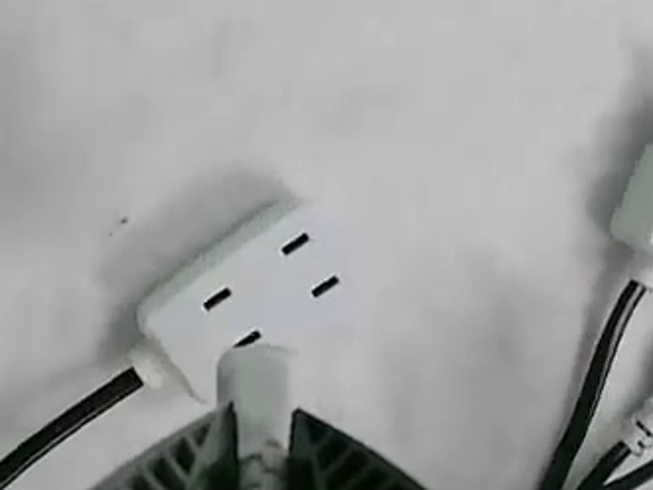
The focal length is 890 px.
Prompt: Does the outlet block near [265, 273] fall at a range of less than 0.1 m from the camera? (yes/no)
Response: No

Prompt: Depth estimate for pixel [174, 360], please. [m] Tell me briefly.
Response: About 0.201 m.

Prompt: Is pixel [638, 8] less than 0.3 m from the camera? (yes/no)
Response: Yes

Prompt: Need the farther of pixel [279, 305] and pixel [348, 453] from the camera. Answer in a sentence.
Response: Pixel [279, 305] is more distant.

